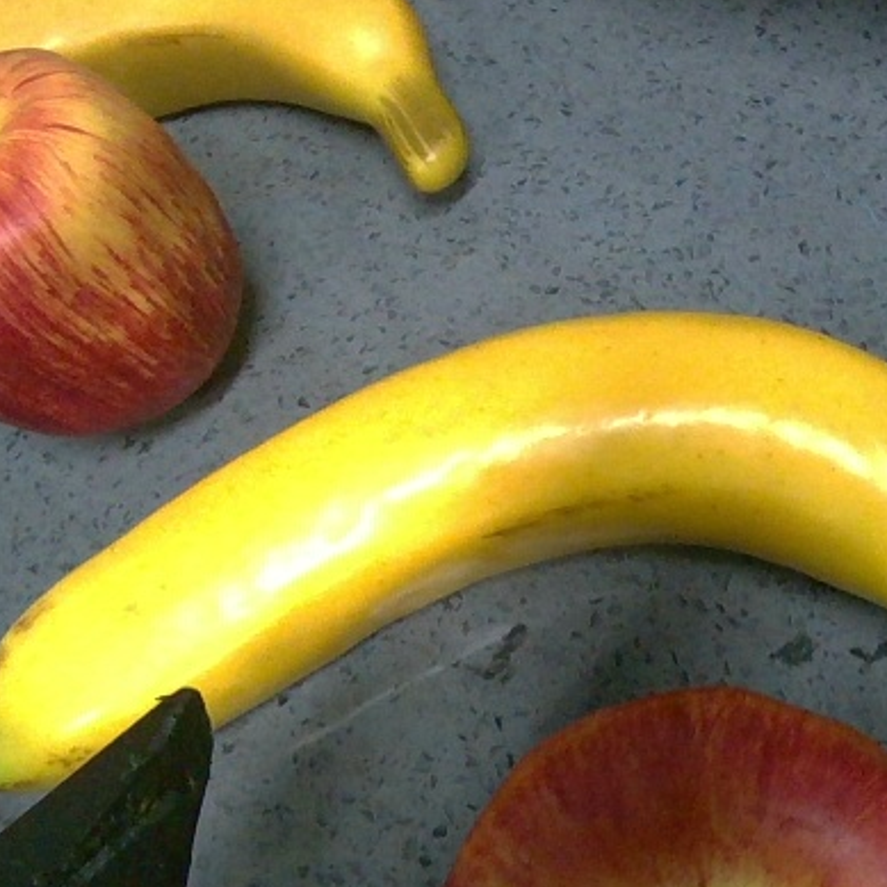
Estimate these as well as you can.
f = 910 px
Query: Measure the gap from the fingertips to the red-and-yellow apple at <14, 226>. Report lengths in mm. Number only.
Result: 122
